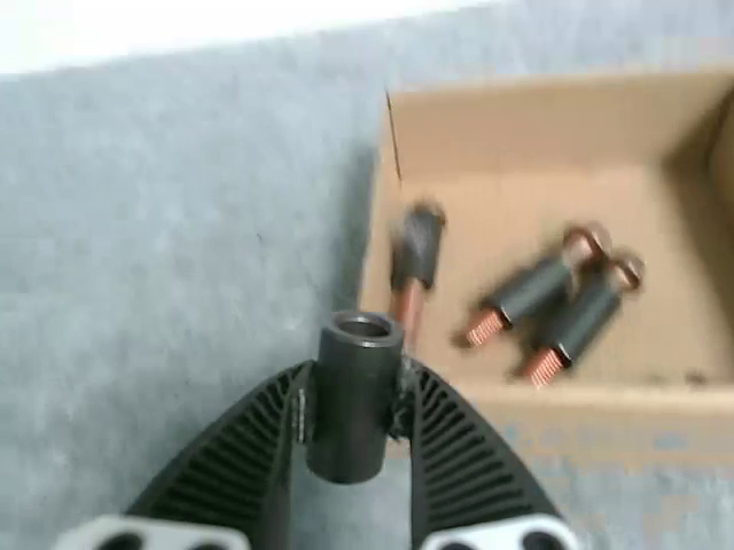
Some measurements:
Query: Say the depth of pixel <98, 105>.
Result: 14.1 inches.
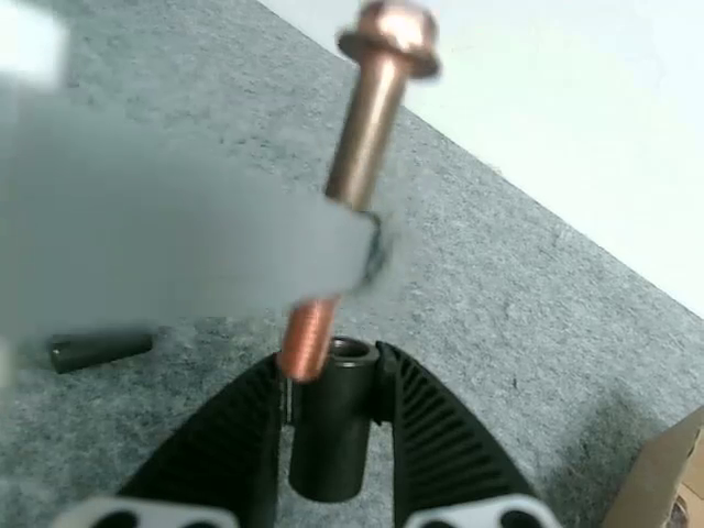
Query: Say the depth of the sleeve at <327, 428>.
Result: 4.5 inches.
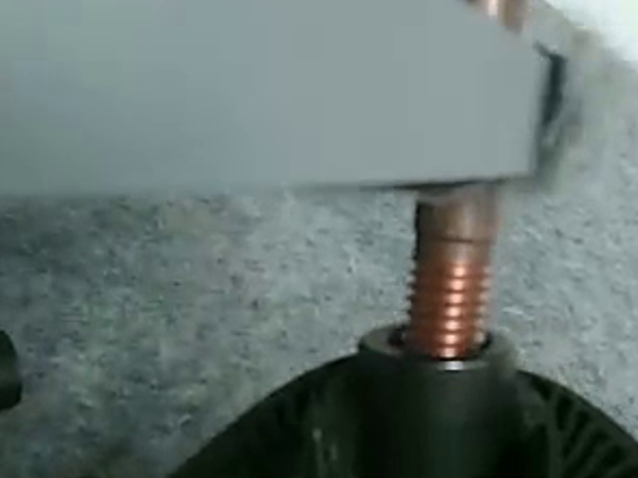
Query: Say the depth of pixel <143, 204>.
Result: 11.5 inches.
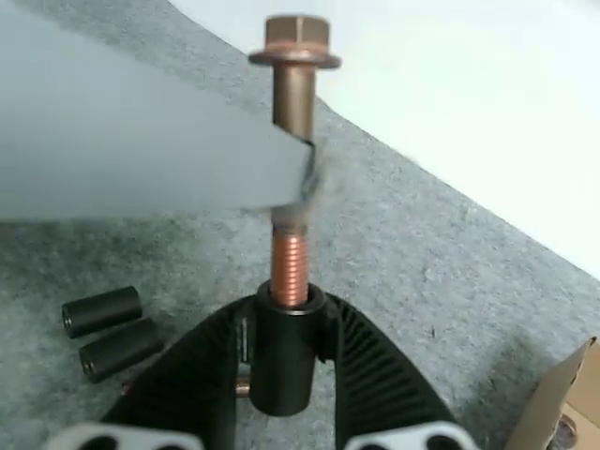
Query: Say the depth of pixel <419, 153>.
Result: 18.3 inches.
